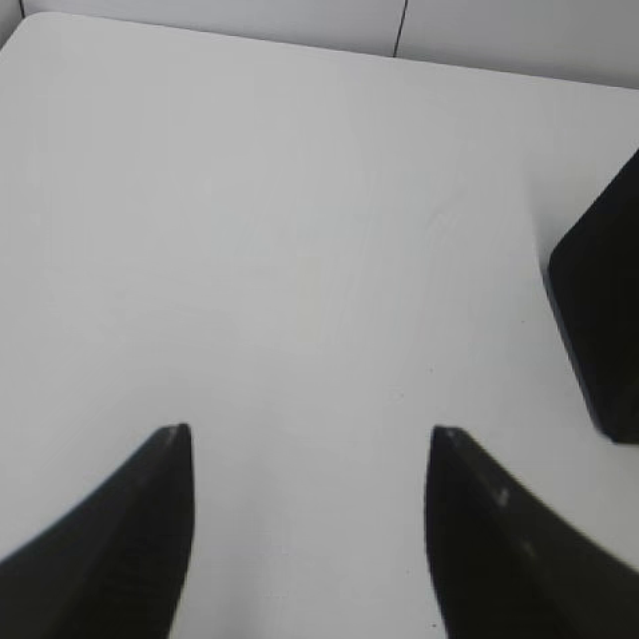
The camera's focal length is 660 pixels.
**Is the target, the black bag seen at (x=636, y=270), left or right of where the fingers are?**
Right

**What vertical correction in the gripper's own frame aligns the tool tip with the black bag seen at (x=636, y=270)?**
Down 0.050 m

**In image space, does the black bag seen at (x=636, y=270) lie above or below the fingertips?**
Above

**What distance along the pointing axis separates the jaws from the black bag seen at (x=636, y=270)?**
0.264 m

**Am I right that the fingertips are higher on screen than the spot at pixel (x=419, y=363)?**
No

